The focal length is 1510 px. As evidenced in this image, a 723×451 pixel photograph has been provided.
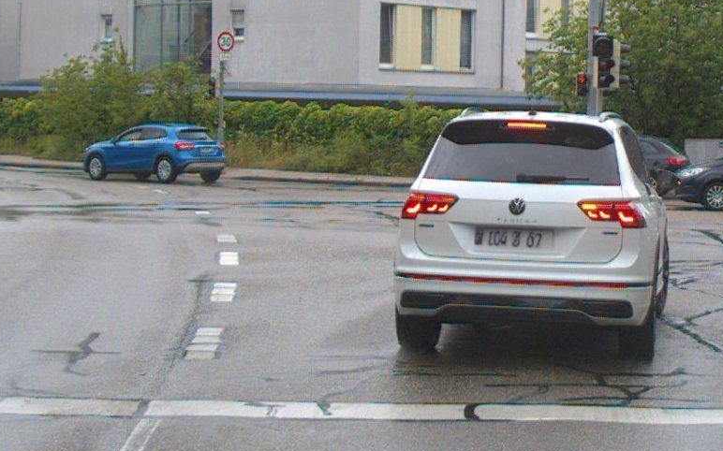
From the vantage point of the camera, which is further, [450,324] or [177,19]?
[177,19]

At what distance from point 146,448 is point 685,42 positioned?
32.2 meters

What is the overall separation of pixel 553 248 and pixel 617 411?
55.1 inches

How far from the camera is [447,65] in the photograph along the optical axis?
56.1m

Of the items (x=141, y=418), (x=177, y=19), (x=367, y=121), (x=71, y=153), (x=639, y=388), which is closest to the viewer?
(x=141, y=418)

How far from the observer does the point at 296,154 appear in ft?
151

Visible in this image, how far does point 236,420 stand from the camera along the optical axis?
7961mm

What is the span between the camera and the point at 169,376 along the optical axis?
9518 millimetres

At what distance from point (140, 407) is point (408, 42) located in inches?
1854

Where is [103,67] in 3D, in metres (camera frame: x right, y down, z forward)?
(-9.02, -5.32, 54.28)

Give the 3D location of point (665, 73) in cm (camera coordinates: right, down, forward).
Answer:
(776, -370, 3800)

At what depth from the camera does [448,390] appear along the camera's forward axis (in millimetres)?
9230

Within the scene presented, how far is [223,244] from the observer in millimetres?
18605

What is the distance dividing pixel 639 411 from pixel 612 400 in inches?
19.0

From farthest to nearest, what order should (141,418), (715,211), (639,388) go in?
1. (715,211)
2. (639,388)
3. (141,418)

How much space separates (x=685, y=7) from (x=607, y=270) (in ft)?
96.5

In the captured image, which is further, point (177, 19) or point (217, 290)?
point (177, 19)

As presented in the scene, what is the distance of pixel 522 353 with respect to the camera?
1024cm

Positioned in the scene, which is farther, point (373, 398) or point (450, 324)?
point (450, 324)

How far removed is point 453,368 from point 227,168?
31.3m

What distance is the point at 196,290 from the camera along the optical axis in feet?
45.8

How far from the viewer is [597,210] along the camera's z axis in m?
9.48

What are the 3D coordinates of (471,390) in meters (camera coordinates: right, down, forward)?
(0.66, 0.94, 9.10)
